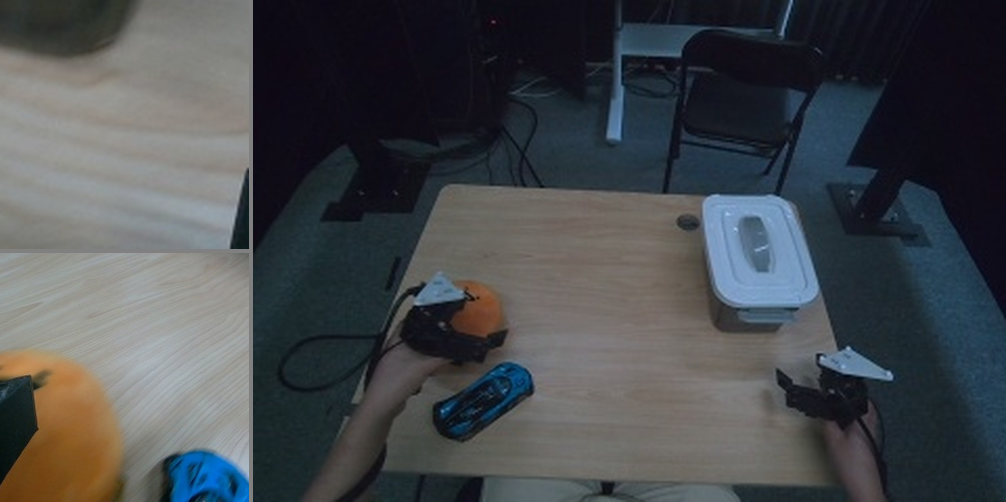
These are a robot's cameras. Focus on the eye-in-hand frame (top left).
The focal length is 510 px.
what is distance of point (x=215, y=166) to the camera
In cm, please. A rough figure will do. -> 16 cm
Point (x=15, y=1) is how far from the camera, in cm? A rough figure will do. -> 19 cm
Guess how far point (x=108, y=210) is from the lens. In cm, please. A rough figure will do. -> 14 cm
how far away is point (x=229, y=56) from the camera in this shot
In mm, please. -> 194 mm
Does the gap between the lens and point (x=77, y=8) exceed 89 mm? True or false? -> true
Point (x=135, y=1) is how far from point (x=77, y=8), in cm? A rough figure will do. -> 3 cm
